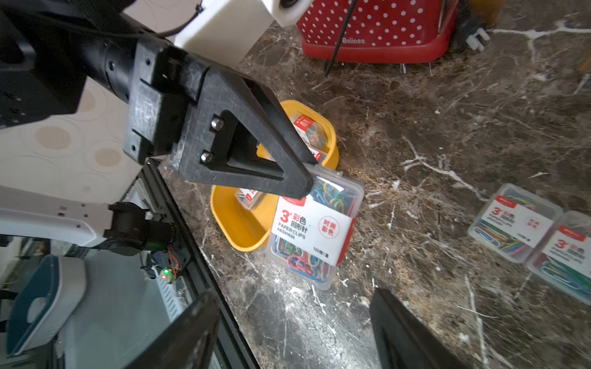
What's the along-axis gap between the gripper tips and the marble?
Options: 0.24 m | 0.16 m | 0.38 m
0.24 m
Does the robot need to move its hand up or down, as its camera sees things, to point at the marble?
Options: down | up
up
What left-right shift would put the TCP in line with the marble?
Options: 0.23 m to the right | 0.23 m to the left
0.23 m to the right
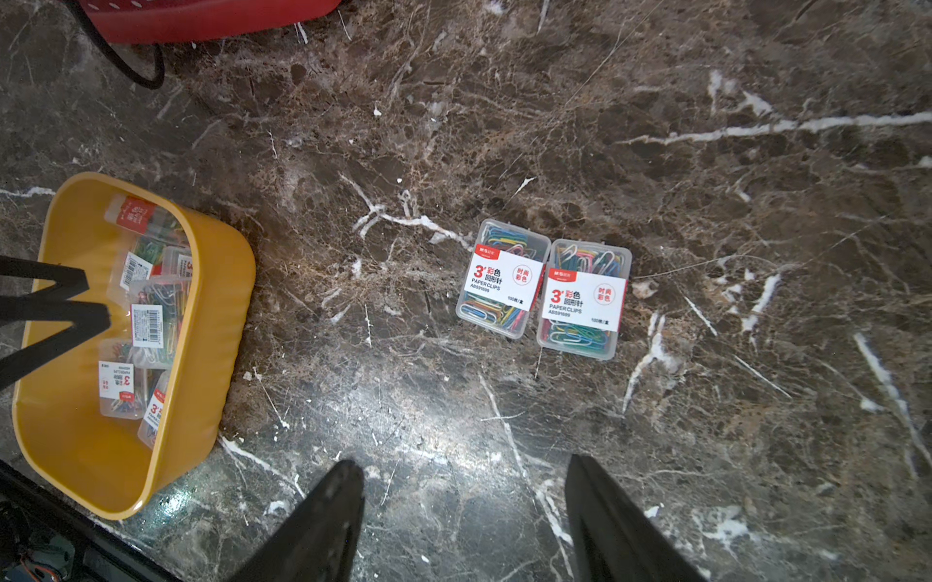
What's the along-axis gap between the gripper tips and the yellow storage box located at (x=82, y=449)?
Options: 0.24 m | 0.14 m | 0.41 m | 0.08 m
0.14 m
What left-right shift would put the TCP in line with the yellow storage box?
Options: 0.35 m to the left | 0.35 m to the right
0.35 m to the left
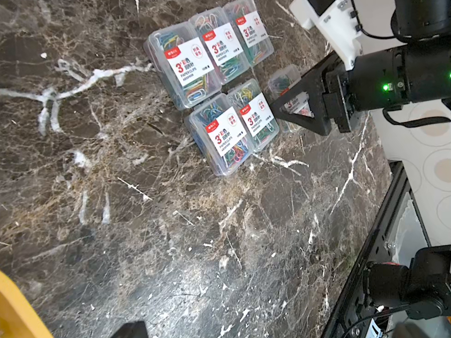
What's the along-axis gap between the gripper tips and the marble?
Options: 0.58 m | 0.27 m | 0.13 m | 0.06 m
0.13 m
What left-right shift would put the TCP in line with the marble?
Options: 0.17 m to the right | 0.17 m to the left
0.17 m to the left
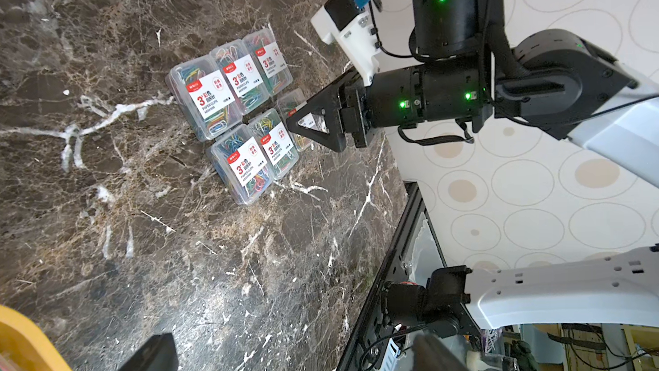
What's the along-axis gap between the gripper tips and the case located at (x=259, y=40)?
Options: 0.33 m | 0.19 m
0.33 m
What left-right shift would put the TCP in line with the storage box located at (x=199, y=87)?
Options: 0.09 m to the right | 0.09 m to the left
0.09 m to the left
